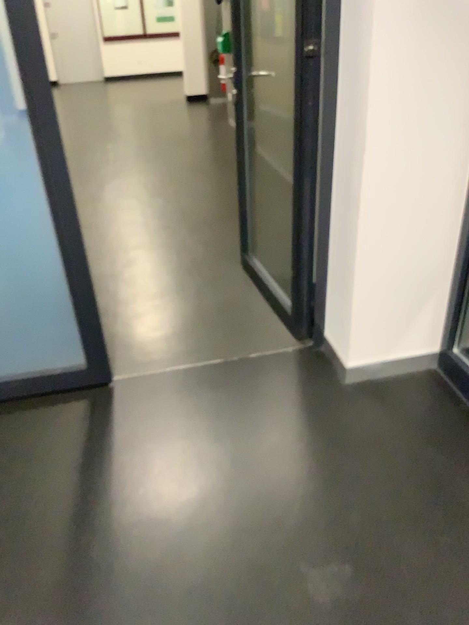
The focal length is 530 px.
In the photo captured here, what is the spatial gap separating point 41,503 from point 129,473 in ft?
0.94

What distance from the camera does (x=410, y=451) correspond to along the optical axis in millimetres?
1803

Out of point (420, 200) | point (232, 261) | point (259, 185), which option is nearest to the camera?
point (420, 200)

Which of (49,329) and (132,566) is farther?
(49,329)

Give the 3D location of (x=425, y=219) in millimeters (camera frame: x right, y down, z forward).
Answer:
(683, -307, 1880)

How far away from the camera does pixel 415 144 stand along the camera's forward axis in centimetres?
173

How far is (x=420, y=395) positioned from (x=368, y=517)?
0.64 m

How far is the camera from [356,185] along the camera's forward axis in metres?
1.78

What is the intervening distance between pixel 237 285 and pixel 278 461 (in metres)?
1.33

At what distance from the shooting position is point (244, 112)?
2736 millimetres

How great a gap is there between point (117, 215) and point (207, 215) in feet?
2.33

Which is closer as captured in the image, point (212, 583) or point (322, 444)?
point (212, 583)

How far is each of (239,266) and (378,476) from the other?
5.62ft

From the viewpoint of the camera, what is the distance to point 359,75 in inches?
64.4

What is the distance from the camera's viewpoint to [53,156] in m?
1.79

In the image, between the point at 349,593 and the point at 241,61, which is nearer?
the point at 349,593

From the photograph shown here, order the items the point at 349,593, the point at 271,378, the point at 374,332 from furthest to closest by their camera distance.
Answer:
the point at 271,378 > the point at 374,332 > the point at 349,593

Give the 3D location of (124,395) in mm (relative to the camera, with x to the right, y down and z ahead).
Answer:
(-445, 367, 2156)

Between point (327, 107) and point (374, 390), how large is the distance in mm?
1111

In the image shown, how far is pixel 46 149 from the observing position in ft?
5.75

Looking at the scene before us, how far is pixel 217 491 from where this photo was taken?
171 centimetres

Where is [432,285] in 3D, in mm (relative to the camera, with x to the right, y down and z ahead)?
(768, -77, 2035)

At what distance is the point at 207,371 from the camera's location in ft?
7.48
